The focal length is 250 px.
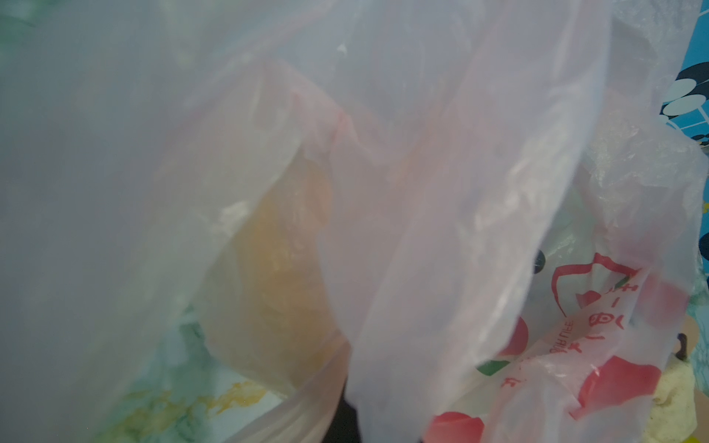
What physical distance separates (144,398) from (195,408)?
0.022 metres

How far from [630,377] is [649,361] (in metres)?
0.017

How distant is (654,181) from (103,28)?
0.347m

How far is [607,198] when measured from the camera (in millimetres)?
191

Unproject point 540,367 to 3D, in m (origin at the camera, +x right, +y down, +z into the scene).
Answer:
(0.097, 0.083, 0.139)

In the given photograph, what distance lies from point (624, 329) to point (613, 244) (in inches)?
3.00

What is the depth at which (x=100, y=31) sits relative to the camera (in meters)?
0.120

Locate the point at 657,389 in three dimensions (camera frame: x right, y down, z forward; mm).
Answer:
(156, 92, 133)

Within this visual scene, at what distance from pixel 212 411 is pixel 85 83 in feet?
0.523

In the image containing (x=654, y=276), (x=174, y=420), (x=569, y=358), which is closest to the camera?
(x=174, y=420)

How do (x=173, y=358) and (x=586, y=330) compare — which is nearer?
(x=173, y=358)

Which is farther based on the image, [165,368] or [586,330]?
[586,330]

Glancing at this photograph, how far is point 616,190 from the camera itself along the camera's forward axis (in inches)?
7.36

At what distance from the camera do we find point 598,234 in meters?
0.205

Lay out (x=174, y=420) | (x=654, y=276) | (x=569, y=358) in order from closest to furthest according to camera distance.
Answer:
(x=174, y=420)
(x=569, y=358)
(x=654, y=276)

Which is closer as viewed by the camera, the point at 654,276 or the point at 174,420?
the point at 174,420

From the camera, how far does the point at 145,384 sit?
116 mm

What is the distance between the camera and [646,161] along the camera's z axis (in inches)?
7.06

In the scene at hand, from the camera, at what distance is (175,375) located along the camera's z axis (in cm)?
12.0

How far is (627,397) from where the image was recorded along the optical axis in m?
0.128

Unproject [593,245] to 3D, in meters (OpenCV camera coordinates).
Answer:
(0.192, 0.030, 0.210)

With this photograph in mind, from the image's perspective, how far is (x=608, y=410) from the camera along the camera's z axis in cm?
12.6

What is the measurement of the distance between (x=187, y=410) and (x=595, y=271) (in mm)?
290
